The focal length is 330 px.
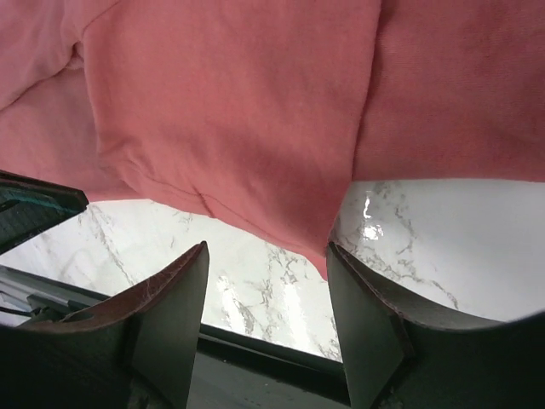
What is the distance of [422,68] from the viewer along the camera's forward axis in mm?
127

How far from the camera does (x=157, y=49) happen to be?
0.610 ft

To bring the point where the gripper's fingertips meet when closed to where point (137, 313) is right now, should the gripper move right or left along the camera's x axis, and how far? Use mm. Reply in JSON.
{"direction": "left", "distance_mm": 28}

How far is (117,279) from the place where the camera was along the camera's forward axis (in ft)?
1.164

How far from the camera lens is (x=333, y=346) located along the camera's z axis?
8.39 inches

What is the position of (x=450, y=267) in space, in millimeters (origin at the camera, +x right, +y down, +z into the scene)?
(82, 29, 151)

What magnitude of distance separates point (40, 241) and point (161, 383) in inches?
18.04

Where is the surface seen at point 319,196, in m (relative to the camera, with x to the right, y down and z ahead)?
(0.024, -0.004, 0.163)

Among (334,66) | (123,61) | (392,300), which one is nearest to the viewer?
(392,300)

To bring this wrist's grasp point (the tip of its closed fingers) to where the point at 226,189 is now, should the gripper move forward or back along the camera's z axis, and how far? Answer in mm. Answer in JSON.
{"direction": "forward", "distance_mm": 42}

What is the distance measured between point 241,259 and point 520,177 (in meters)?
0.163

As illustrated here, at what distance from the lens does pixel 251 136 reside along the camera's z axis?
0.174m

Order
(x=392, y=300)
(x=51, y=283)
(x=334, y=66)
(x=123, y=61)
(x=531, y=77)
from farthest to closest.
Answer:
(x=51, y=283), (x=123, y=61), (x=334, y=66), (x=531, y=77), (x=392, y=300)

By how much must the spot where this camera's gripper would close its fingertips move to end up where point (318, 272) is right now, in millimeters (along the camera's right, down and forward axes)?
(30, 18, 44)

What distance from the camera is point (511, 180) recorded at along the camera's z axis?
0.411 ft

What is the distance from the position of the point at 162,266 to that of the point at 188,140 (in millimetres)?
140

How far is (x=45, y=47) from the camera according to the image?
26.1 cm

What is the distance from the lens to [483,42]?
114mm

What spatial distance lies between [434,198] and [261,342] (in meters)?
0.176

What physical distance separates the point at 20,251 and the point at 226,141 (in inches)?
19.79

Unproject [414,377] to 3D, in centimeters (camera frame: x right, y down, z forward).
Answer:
(2.6, 3.2, 6.0)

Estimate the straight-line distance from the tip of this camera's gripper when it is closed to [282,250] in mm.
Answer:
58

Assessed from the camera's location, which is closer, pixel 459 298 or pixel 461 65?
pixel 461 65

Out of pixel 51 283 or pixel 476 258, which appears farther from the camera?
pixel 51 283

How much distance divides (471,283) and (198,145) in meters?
0.157

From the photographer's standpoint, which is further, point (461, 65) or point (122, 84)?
point (122, 84)

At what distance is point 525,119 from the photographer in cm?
11.6
